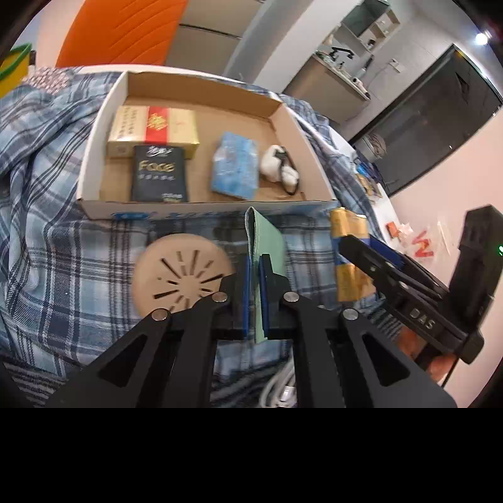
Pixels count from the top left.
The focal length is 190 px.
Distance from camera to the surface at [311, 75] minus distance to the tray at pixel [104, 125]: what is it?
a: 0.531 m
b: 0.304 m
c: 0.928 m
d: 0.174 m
c
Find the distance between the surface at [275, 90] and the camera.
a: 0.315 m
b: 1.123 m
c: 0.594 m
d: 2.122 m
b
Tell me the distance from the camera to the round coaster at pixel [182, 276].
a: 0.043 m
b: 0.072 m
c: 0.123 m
c
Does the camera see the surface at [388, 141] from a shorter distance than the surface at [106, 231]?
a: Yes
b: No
b
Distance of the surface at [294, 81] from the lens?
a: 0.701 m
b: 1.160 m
b
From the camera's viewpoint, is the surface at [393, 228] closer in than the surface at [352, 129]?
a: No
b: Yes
b
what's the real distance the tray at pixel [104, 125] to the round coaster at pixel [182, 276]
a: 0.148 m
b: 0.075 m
a
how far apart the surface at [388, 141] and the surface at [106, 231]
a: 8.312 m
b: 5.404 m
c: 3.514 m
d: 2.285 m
c
